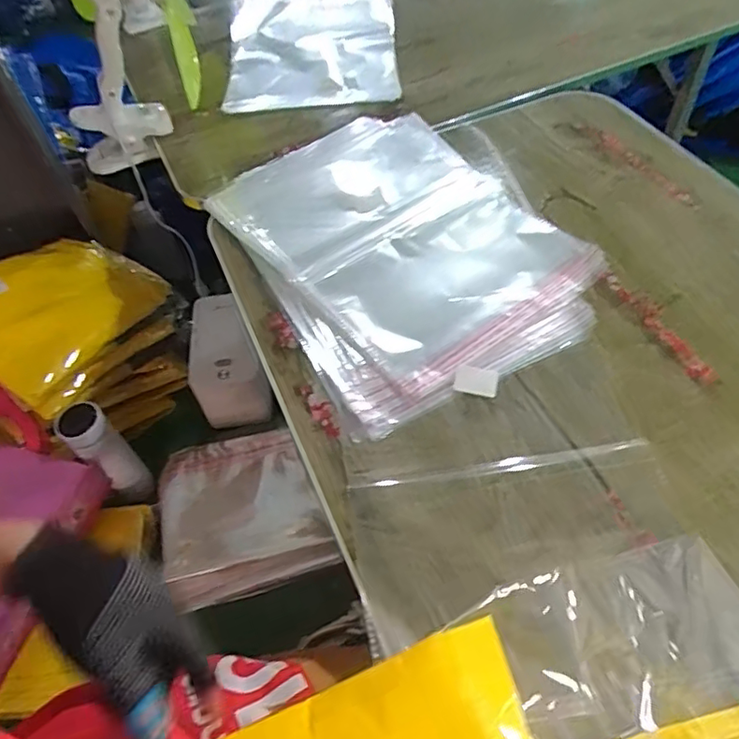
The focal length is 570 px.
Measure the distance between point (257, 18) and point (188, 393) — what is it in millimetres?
671

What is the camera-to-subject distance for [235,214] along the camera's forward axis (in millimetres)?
696

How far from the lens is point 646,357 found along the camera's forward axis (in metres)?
0.551

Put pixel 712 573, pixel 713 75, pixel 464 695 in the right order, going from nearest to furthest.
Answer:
pixel 464 695 → pixel 712 573 → pixel 713 75

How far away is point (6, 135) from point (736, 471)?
3.139 feet

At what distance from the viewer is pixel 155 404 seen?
1054 mm

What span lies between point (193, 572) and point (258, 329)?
1.530 feet

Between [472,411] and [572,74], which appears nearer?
[472,411]

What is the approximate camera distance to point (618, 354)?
556 mm

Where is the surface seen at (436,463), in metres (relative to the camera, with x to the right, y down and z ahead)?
(0.058, 0.082, 0.501)

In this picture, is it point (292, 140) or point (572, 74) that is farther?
point (572, 74)

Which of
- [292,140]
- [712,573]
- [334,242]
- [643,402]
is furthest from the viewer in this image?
[292,140]

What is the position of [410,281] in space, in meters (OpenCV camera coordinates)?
(0.043, -0.094, 0.614)

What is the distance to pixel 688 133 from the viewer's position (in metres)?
1.370

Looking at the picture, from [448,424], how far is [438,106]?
554mm

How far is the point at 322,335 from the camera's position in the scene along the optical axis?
1.912ft

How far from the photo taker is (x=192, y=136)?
0.802 m

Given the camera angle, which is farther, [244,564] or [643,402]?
[244,564]

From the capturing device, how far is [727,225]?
66.3cm

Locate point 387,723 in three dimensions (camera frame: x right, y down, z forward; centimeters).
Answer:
(0.9, 17.5, 28.4)

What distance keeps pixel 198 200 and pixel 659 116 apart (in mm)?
1149

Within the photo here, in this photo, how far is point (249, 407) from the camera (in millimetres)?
980

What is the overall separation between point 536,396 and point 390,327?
0.526 feet
